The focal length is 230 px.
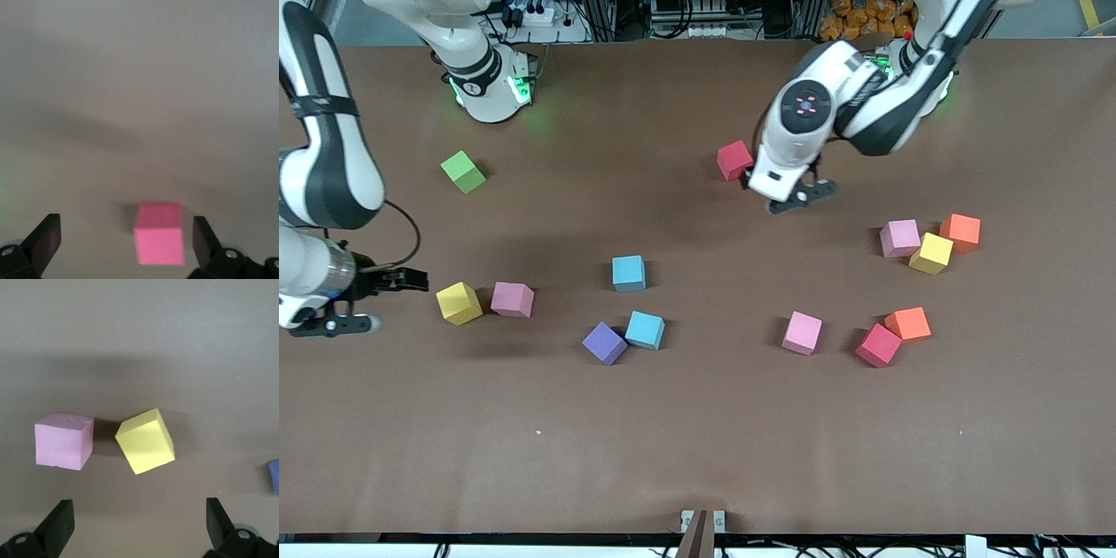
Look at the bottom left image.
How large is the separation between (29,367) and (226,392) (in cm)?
28.5

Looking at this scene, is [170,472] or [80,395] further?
[170,472]

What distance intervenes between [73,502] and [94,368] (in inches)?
9.26

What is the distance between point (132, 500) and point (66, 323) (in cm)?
29.2

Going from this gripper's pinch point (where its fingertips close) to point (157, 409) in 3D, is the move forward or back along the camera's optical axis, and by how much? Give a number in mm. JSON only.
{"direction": "forward", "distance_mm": 162}

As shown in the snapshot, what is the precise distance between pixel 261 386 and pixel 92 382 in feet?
0.80

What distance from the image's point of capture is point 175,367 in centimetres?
31.3

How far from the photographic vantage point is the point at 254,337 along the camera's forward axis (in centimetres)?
29.0

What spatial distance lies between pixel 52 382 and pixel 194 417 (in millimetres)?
215

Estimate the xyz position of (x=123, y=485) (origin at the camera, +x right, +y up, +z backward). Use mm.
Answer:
(-27, -114, -381)

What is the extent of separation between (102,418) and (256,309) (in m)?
0.26

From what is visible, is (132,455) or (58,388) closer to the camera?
(132,455)

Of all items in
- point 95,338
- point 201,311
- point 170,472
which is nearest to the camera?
point 201,311

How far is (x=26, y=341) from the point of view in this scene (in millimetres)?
322

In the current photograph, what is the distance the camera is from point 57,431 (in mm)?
298

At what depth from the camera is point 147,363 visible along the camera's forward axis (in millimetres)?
315

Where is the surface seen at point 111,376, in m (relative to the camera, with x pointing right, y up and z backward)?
(-0.039, 0.060, -0.326)

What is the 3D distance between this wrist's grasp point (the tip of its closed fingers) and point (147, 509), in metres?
0.25

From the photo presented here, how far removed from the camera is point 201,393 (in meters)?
0.32

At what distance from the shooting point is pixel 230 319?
28.7 centimetres

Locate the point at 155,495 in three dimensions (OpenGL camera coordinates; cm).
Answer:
(2.7, -13.1, -38.0)

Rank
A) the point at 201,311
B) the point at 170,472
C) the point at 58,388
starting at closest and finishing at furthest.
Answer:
1. the point at 201,311
2. the point at 58,388
3. the point at 170,472

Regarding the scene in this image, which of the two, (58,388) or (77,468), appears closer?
(77,468)

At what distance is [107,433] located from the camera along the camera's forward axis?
35.6cm

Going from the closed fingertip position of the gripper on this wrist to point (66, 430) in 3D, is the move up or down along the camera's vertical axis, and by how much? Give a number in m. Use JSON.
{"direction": "up", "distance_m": 0.045}

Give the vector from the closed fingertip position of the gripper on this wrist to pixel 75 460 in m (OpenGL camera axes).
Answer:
(-0.087, 0.004, -0.145)

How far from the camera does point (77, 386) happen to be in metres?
0.34
